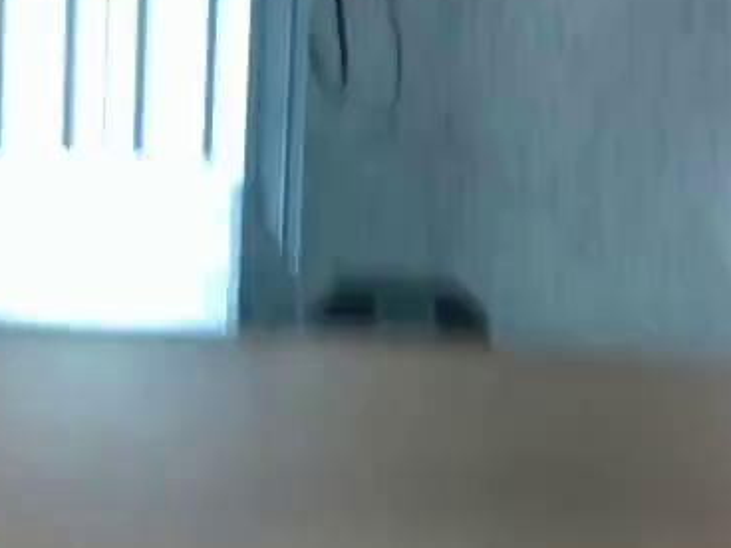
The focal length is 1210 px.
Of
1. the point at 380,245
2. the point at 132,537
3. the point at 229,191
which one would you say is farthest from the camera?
the point at 380,245

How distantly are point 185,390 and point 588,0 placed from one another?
98.2 centimetres

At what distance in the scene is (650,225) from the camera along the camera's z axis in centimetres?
140.3

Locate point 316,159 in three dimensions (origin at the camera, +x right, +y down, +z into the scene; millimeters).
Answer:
(-56, -131, 1401)

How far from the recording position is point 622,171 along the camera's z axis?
1.406 metres

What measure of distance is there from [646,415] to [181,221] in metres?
0.230

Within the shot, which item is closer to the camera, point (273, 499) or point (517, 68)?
point (273, 499)

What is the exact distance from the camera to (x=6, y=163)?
51.6 cm

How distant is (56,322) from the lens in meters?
0.564

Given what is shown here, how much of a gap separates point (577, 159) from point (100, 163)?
95.8 cm

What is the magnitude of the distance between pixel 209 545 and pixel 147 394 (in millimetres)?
77

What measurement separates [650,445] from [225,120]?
0.795 ft

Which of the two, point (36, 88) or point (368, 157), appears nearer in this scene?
point (36, 88)

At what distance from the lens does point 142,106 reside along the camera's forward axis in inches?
20.77

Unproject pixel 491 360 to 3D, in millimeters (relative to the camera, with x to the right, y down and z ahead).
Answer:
(58, 40, 569)

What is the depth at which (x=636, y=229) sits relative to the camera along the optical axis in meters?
1.403

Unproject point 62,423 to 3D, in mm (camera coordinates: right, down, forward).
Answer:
(-143, 70, 560)

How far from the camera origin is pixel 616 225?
1.402 m

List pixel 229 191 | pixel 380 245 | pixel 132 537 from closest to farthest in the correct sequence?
1. pixel 229 191
2. pixel 132 537
3. pixel 380 245

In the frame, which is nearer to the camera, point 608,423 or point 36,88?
point 36,88

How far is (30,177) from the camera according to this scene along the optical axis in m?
0.515

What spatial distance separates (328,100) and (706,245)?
1.481ft

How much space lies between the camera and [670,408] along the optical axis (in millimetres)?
568
